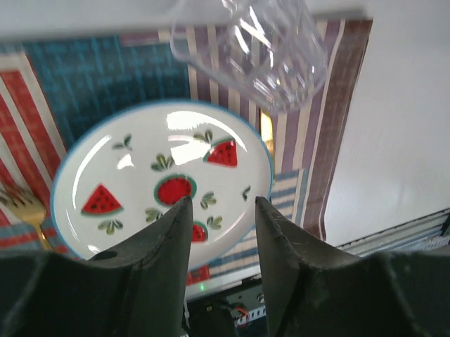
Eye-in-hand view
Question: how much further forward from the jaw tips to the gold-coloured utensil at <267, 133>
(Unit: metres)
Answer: The forward distance from the fingertips along the gripper's pointing direction to the gold-coloured utensil at <267, 133> is 0.125 m.

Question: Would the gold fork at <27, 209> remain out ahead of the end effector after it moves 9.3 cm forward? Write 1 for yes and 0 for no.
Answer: 0

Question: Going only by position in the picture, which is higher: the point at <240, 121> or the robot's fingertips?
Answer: In the picture, the point at <240, 121> appears higher than the robot's fingertips.

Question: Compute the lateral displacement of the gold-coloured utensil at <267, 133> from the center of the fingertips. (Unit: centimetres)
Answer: The left/right gap between the gripper fingers and the gold-coloured utensil at <267, 133> measures 4.4 cm right.

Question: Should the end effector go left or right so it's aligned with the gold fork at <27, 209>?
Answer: The lateral correction needed for the gold fork at <27, 209> is to the left.

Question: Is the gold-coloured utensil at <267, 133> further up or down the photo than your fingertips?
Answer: The gold-coloured utensil at <267, 133> is further up in the photo.

